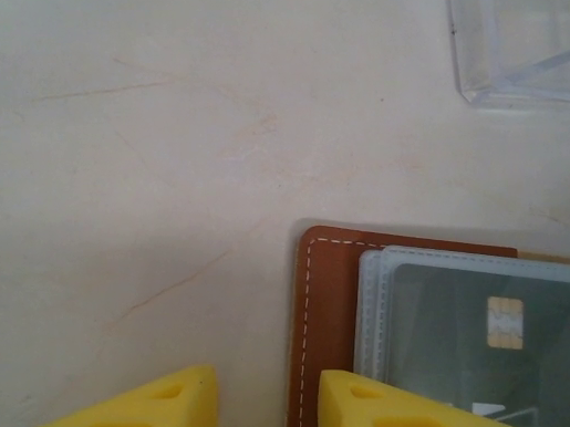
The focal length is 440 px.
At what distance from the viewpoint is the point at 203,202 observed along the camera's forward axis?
96 millimetres

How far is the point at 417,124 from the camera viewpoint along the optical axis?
0.377ft

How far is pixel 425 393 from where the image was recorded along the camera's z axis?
0.311ft

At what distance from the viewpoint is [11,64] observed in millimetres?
88

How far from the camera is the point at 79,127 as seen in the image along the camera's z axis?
9.1 centimetres

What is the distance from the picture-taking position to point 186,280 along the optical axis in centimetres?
9.2

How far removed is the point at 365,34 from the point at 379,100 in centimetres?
1.8

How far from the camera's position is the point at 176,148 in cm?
9.6

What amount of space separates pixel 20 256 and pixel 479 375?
3.97 inches

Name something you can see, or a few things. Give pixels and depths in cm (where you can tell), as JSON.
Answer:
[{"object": "reddish-brown card holder", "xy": [328, 298], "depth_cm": 9.8}, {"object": "clear plastic box", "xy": [537, 32]}]

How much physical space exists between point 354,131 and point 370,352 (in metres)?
0.05

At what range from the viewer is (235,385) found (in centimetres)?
9.2

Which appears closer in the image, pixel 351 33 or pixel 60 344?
pixel 60 344

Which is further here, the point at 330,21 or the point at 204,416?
the point at 330,21

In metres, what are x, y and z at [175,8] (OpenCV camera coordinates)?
(-0.025, -0.047, 0.101)

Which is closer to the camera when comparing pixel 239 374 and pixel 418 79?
pixel 239 374

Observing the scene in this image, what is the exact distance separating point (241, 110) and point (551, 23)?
98 mm

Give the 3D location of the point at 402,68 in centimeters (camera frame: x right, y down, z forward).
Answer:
(3.0, -3.8, 11.6)
